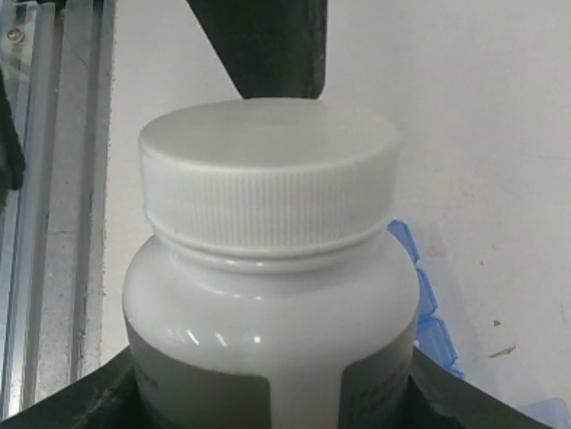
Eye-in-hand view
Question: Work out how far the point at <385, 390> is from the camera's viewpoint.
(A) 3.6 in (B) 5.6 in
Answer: A

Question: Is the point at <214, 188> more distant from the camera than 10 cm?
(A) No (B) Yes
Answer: A

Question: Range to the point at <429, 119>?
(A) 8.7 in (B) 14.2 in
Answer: B

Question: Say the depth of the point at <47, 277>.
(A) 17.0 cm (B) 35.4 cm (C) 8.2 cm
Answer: B

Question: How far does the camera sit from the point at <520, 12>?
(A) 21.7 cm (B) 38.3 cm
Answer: B

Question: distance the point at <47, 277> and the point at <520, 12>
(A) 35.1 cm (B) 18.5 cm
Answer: A

